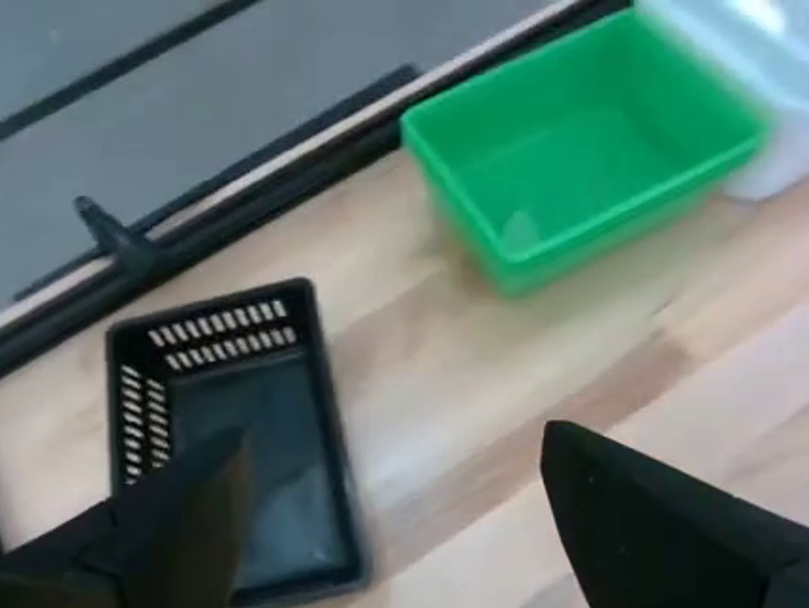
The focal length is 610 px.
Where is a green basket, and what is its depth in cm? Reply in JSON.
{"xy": [578, 144], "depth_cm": 37.9}
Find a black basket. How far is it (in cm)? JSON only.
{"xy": [217, 364], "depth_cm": 36.3}
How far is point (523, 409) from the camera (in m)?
0.334
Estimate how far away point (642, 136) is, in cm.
36.6
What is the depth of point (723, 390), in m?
0.324
